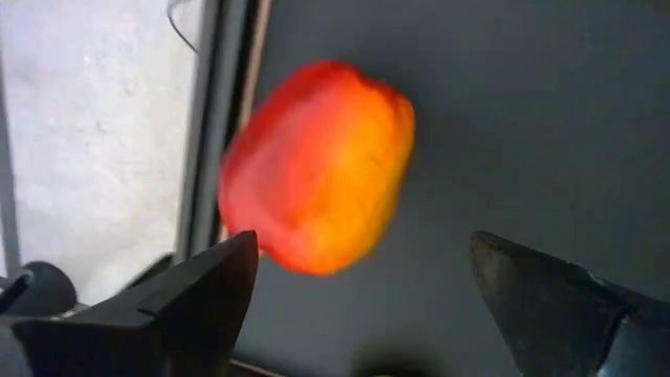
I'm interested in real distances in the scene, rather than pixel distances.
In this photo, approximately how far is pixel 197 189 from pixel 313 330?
0.122 meters

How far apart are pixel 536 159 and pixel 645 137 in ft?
0.159

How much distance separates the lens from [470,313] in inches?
8.18

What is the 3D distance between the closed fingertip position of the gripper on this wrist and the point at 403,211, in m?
0.083

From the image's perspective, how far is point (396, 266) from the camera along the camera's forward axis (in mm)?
202

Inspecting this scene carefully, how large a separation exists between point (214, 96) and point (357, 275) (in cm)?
12.9

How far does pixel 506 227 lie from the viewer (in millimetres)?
185

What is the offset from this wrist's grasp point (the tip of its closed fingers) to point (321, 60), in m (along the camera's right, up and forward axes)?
(-0.018, 0.083, 0.055)

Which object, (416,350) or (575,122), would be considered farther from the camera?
(416,350)

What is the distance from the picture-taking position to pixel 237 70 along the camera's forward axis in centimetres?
16.1

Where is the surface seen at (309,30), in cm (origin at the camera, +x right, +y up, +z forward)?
(-1.3, 7.6, 16.0)

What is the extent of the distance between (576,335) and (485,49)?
0.430 ft

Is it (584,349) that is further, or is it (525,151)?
(525,151)

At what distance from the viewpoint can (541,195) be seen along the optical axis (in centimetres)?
17.6

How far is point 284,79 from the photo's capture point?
170 millimetres

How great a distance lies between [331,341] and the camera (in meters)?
0.229

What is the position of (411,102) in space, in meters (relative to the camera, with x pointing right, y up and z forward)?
(0.037, 0.044, 0.167)

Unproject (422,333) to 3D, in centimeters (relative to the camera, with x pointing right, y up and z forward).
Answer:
(5.5, -9.2, 21.8)

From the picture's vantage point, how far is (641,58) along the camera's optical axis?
148mm

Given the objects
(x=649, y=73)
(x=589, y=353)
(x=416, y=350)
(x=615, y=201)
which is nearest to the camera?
(x=589, y=353)

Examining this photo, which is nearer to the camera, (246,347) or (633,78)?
(633,78)

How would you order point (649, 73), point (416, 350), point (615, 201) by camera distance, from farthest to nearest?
point (416, 350) → point (615, 201) → point (649, 73)

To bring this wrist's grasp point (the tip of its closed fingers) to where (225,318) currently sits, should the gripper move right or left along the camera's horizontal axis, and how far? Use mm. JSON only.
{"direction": "left", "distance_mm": 36}

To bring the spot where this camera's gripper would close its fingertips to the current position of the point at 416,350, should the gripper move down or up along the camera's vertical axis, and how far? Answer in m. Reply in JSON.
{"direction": "down", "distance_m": 0.086}

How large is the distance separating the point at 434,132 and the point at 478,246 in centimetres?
8.4

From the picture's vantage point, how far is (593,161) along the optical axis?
167 mm
